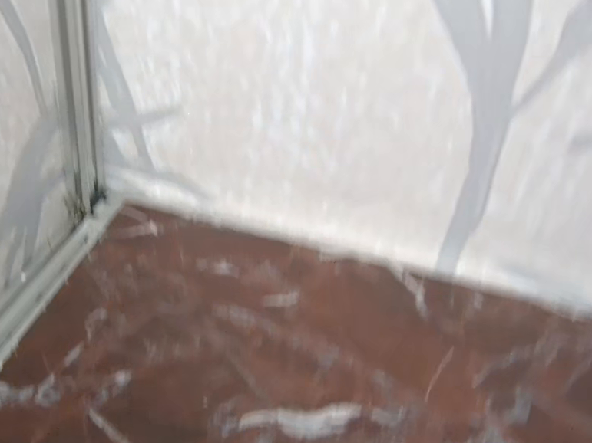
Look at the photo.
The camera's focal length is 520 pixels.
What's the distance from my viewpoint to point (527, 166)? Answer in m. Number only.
0.493
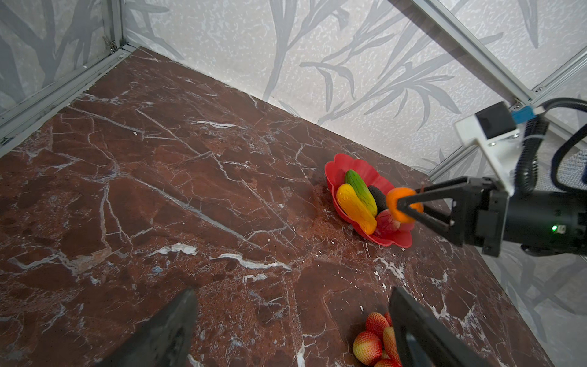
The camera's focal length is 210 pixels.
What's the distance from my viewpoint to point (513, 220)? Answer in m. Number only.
0.214
